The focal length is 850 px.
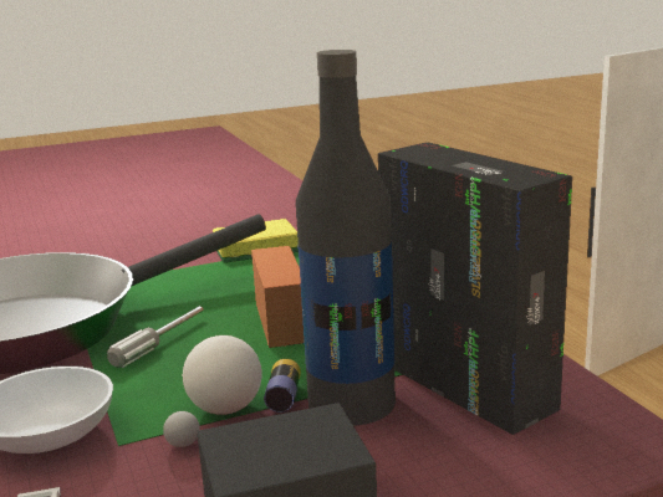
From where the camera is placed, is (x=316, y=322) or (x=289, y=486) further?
(x=316, y=322)

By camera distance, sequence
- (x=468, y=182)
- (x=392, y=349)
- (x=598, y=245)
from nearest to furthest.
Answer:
(x=468, y=182) < (x=392, y=349) < (x=598, y=245)

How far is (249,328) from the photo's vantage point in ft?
2.96

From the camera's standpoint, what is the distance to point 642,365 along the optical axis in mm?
2074

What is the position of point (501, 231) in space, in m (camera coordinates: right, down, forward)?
(0.128, -0.013, 0.638)

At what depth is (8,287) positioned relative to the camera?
3.291ft

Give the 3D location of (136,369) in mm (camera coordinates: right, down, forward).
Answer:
(-186, 116, 827)

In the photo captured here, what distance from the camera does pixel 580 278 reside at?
2616 millimetres

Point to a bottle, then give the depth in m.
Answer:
(346, 257), 0.660 m

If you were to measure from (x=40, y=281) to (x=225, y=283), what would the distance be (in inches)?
8.34

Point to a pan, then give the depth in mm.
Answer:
(30, 306), 977 mm

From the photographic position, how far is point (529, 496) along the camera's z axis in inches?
24.00

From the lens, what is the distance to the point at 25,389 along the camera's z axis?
0.76 m

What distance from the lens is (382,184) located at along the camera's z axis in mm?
671

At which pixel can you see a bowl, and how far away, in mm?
[40, 409], 753 mm

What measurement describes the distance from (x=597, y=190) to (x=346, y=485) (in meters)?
1.46

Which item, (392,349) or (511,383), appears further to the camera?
(392,349)

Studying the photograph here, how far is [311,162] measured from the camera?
2.186 feet

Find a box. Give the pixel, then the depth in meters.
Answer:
(479,280), 0.671 meters

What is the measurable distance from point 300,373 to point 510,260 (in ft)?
0.78

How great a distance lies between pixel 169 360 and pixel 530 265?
38.0cm
